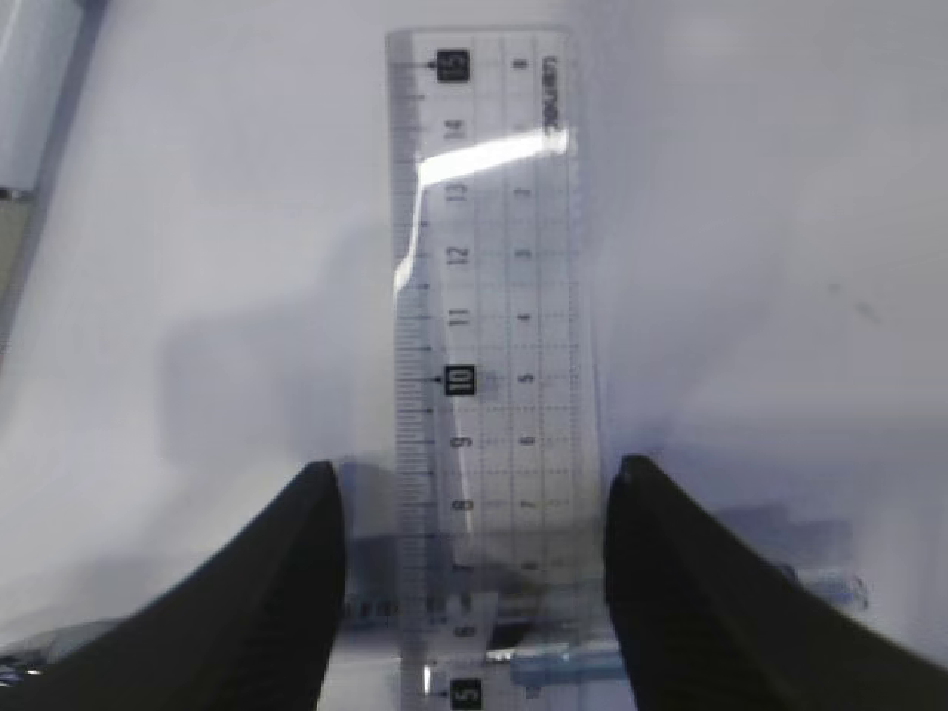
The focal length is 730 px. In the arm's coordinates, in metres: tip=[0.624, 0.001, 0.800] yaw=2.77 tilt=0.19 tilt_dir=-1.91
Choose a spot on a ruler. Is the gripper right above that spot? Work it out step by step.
Ruler: at (495, 403)
Where the gripper would land: (469, 479)
Offset right in the picture ≈ 0.005 m
Offset up in the picture ≈ 0.013 m
Picture right, in the arm's axes = (cos(yaw), sin(yaw)) = (cos(2.77), sin(2.77)) = (-0.932, 0.363)
Picture up, in the arm's axes = (-sin(yaw), cos(yaw)) = (-0.363, -0.932)
Move = offset right × picture right + offset up × picture up = 0.005 × (-0.932, 0.363) + 0.013 × (-0.363, -0.932) = (-0.009, -0.010) m
New position = tip + move = (0.624, 0.001) + (-0.009, -0.010) = (0.615, -0.009) m
Distance to move = √((-0.009)² + (-0.010)²) = 0.013 m
Lined up (within 0.02 m)? 0.013 < 0.02, so yes
